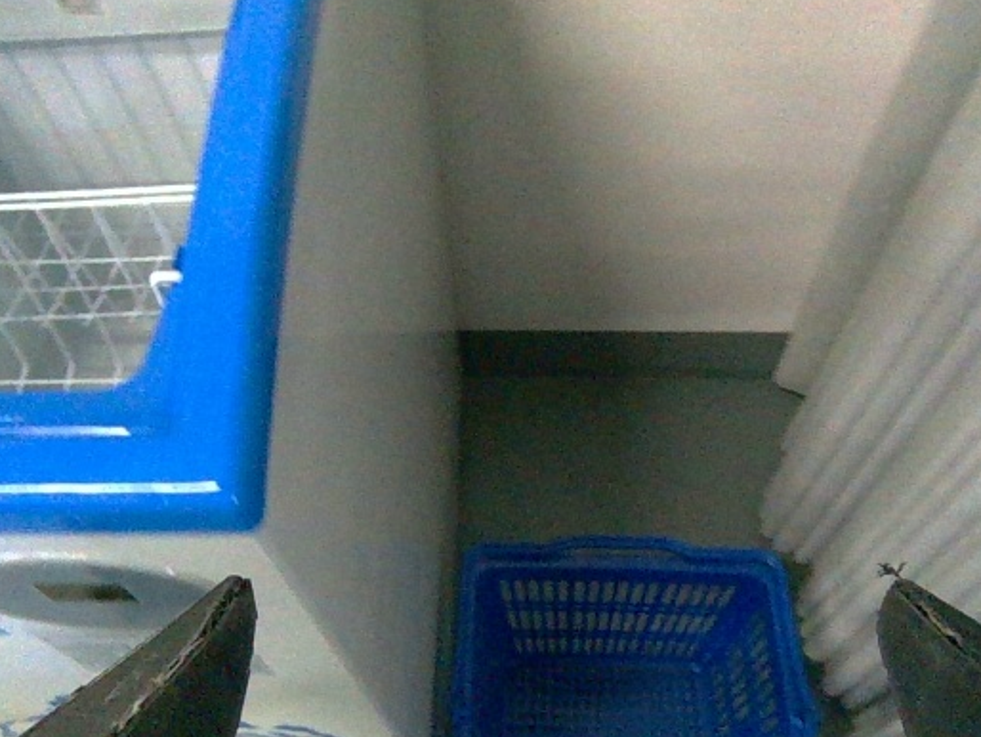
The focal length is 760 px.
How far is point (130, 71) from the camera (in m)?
0.625
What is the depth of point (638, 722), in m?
0.788
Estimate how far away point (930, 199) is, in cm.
63.3
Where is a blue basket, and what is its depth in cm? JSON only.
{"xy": [636, 713], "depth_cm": 79.2}
